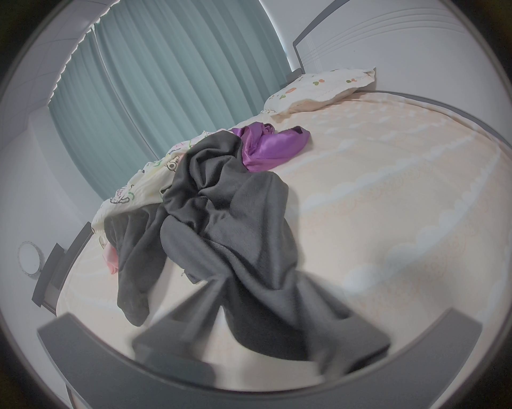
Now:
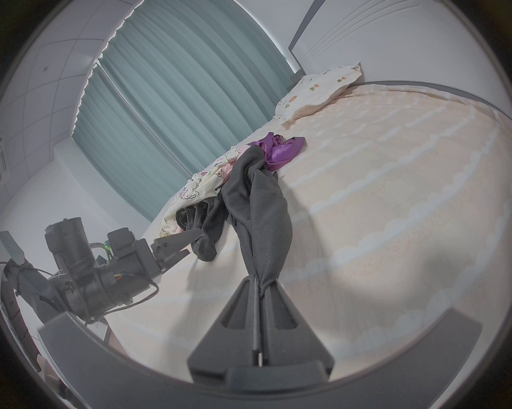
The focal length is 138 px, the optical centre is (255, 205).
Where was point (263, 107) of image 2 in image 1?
[251, 101]
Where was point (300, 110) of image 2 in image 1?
[298, 103]
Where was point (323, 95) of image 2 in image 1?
[328, 93]
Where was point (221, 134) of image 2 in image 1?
[201, 122]
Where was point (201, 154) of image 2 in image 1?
[175, 141]
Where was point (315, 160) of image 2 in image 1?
[334, 167]
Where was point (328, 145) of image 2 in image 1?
[350, 148]
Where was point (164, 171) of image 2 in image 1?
[132, 155]
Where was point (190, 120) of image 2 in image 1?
[169, 102]
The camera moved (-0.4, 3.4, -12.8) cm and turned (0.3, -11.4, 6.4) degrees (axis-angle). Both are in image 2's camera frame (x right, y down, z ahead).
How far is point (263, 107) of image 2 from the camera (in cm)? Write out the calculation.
Same point in image 1: (251, 101)
Lens distortion: too large to triangulate
Depth by eye ≈ 127.9 cm
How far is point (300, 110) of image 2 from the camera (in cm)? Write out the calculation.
Same point in image 1: (298, 103)
Lens distortion: too large to triangulate
Depth by eye ≈ 48.7 cm
